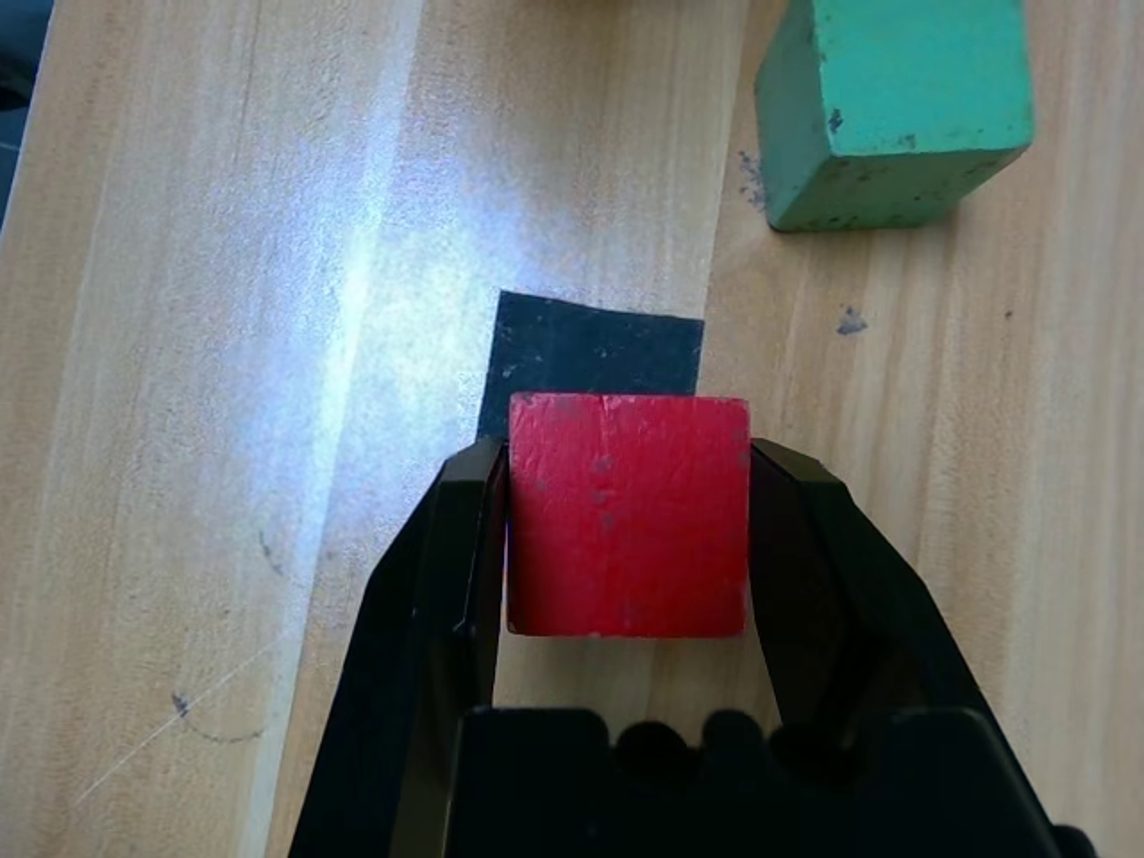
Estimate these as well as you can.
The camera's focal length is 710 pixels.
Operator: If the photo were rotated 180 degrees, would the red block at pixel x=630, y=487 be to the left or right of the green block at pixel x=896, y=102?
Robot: Right
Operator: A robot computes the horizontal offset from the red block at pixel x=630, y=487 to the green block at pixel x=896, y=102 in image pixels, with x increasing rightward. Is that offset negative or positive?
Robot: Positive
